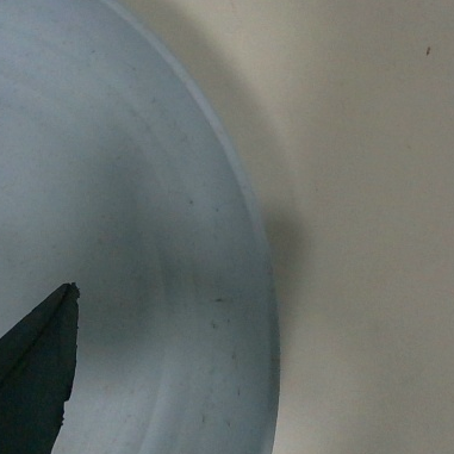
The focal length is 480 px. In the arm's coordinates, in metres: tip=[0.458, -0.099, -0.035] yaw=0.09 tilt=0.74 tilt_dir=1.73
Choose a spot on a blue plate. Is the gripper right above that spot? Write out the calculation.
Blue plate: pixel (12, 185)
Where the gripper would land: (248, 285)
Offset right in the picture ≈ -0.071 m
Offset up in the picture ≈ 0.028 m
Picture right, in the arm's axes = (cos(yaw), sin(yaw)) = (cos(0.09), sin(0.09)) = (0.996, 0.090)
Picture up, in the arm's axes = (-sin(yaw), cos(yaw)) = (-0.090, 0.996)
Move = offset right × picture right + offset up × picture up = -0.071 × (0.996, 0.090) + 0.028 × (-0.090, 0.996) = (-0.073, 0.021) m
Goal = tip + move = (0.458, -0.099) + (-0.073, 0.021) = (0.385, -0.078) m
Length of the move = √((-0.073)² + 0.021²) = 0.076 m
Lined up (within 0.02 m)? 0.076 ≥ 0.02, so no
